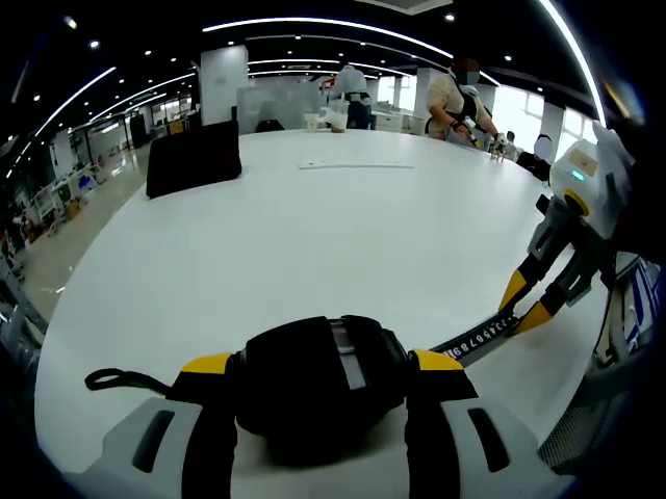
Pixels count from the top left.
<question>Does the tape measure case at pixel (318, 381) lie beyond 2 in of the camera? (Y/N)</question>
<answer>Y</answer>
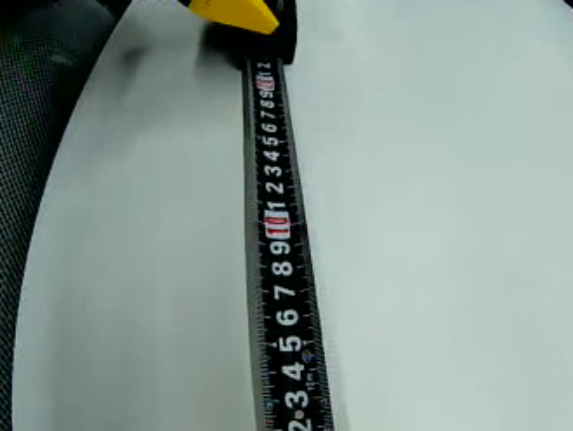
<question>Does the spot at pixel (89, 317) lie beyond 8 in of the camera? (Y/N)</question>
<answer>N</answer>
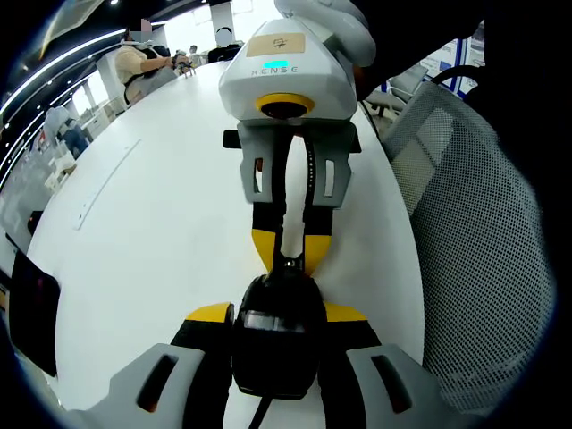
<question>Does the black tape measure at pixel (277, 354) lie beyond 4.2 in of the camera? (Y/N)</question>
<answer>N</answer>
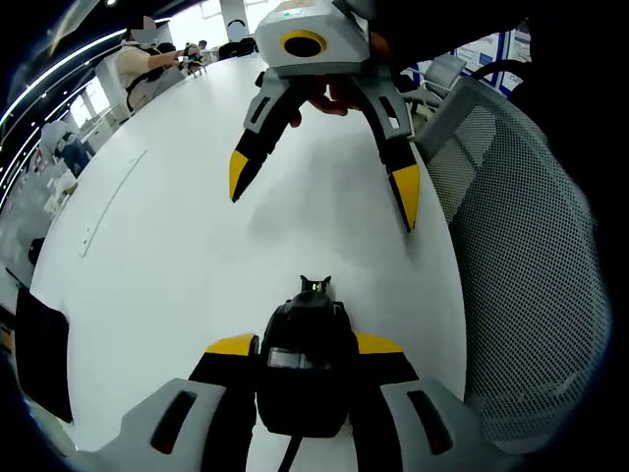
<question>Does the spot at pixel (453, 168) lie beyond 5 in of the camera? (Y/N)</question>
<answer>Y</answer>
